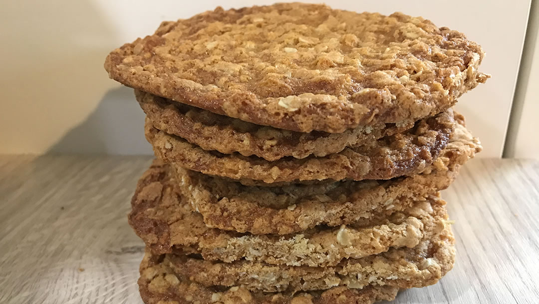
viewer distance to the spot at x=91, y=78 (inches): 9.9
depth of the round cookie @ x=290, y=249 (inches): 6.7
measured depth of the spot at x=211, y=200 (inches): 6.8
closer: the spot at x=279, y=174 or the spot at x=500, y=189: spot at x=279, y=174
